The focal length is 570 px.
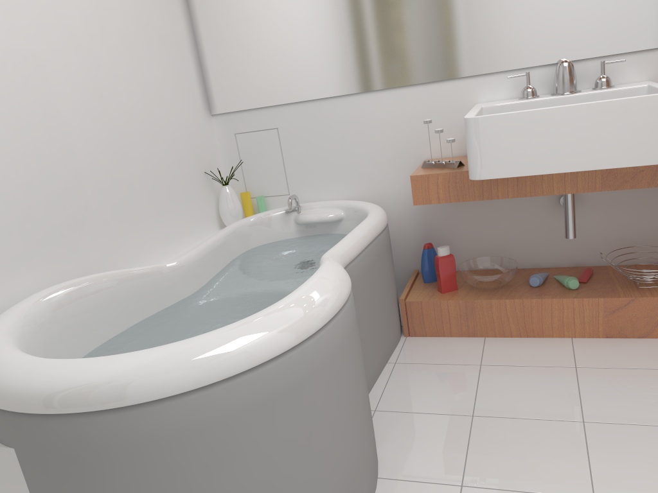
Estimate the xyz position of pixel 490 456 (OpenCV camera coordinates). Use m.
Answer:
(0.47, 0.62, 1.67)

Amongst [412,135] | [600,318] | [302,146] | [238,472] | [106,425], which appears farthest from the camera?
[302,146]

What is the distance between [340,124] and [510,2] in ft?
2.85

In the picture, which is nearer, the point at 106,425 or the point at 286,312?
the point at 106,425

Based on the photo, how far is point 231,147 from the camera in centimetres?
287

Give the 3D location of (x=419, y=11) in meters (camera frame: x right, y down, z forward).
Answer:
(0.38, -0.98, 2.38)

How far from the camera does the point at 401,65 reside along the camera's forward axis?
8.11 ft

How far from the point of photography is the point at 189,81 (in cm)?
267

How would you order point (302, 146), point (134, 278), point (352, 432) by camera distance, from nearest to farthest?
point (352, 432) → point (134, 278) → point (302, 146)

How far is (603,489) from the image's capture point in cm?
148

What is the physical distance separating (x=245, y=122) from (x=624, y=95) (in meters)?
1.66

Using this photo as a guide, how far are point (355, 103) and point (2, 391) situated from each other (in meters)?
1.89

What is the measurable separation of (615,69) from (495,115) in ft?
2.29

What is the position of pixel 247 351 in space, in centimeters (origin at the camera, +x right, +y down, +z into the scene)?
(-17, 22, 117)

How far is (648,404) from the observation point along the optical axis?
1788 mm

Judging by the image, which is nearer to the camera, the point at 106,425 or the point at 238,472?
the point at 106,425

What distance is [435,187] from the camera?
2240 mm

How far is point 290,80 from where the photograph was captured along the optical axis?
265 cm

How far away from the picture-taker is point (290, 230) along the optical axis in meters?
2.72

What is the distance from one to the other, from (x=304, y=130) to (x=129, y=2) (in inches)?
35.9

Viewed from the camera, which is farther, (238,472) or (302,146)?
(302,146)

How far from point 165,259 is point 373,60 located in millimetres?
1252

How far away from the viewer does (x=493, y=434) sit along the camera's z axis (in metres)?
1.76
